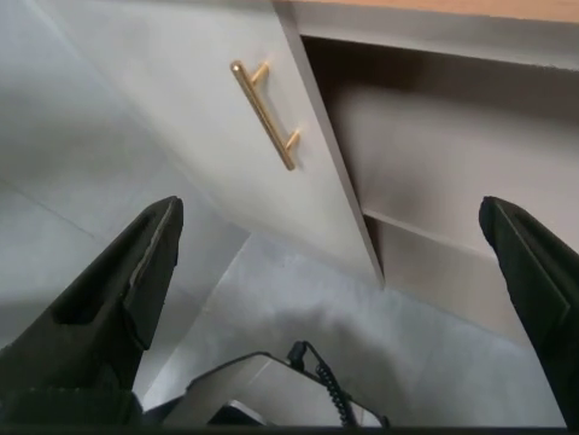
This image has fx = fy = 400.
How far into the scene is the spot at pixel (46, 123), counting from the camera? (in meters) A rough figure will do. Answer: 0.57m.
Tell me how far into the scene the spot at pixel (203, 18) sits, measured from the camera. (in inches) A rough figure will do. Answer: 13in.
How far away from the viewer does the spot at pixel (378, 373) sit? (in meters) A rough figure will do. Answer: 0.84m.
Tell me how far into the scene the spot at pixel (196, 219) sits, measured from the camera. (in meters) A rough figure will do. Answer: 0.88m.
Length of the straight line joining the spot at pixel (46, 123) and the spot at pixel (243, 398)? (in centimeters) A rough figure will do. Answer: 51cm.
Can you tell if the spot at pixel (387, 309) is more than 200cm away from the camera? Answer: No.
